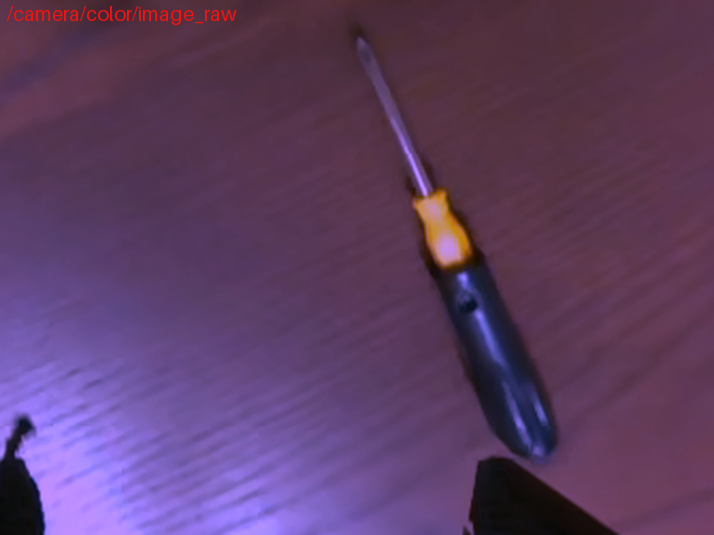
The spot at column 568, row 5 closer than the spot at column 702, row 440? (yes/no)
yes
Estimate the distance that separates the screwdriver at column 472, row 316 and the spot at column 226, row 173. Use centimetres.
about 8.7 cm
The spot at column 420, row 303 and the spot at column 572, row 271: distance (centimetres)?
about 5.4 cm
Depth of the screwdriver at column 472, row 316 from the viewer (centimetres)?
about 22.0 cm
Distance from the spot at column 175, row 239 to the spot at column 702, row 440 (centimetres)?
about 21.3 cm
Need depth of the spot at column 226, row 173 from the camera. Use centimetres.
about 20.2 cm
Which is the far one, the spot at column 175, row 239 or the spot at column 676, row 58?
the spot at column 676, row 58
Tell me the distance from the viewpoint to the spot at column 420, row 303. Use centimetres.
about 23.2 cm
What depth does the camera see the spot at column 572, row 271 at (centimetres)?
about 24.7 cm
